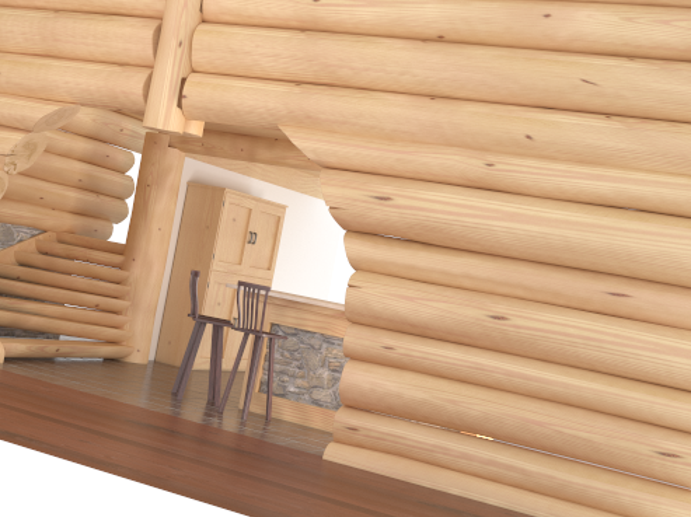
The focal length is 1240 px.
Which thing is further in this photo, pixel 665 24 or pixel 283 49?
pixel 283 49

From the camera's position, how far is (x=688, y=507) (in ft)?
31.1

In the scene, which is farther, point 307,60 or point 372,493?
point 307,60

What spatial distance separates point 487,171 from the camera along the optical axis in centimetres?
1035

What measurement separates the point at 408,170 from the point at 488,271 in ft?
3.65

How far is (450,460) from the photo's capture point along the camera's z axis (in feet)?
33.5

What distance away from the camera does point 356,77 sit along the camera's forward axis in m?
10.9

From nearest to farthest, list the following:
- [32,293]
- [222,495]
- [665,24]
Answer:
[222,495] < [665,24] < [32,293]

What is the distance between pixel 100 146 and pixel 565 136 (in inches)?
319

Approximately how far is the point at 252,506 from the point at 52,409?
297cm

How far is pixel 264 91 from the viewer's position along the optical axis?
11.2 m

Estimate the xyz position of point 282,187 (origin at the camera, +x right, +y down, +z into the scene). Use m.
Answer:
(-0.95, -1.08, 18.77)

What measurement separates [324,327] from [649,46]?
4.33 meters

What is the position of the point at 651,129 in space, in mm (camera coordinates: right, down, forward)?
(2326, -990, 9869)

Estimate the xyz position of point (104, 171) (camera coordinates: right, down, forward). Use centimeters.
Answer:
(-325, -118, 1660)

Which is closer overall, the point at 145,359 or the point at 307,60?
the point at 307,60

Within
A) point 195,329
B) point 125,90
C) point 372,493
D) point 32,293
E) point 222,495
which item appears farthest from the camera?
point 32,293

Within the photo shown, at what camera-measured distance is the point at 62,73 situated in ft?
39.8

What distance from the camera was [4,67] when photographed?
12.4m

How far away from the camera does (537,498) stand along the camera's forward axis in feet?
32.5

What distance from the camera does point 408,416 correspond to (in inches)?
413

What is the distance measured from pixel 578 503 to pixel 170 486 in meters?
3.50

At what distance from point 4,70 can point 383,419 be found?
5365 mm
